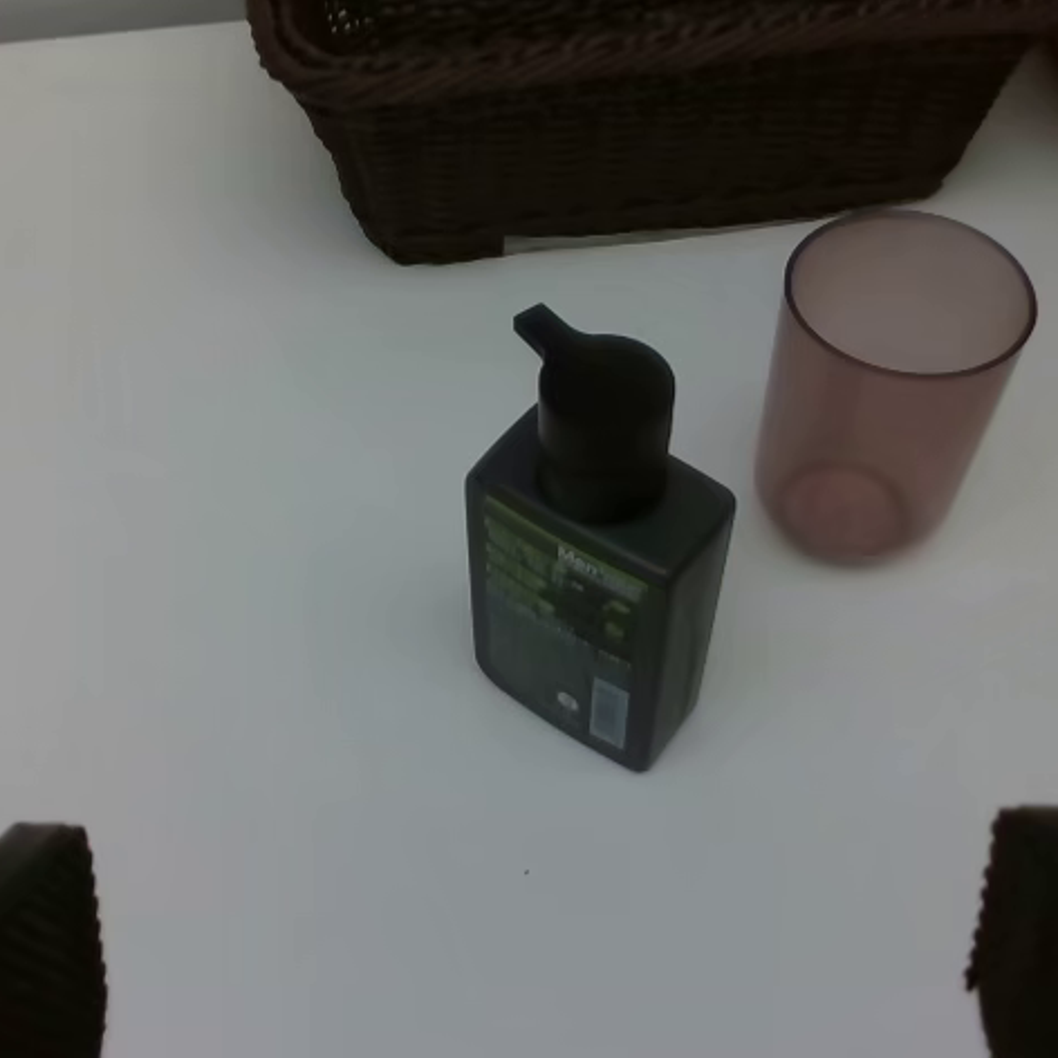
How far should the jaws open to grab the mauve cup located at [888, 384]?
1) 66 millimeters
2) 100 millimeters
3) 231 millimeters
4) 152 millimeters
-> 1) 66 millimeters
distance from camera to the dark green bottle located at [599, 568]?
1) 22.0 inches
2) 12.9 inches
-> 2) 12.9 inches
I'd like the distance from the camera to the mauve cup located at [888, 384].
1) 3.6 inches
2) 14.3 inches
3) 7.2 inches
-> 2) 14.3 inches
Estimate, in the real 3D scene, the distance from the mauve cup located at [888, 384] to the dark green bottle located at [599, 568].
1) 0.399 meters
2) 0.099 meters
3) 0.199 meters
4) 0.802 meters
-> 2) 0.099 meters
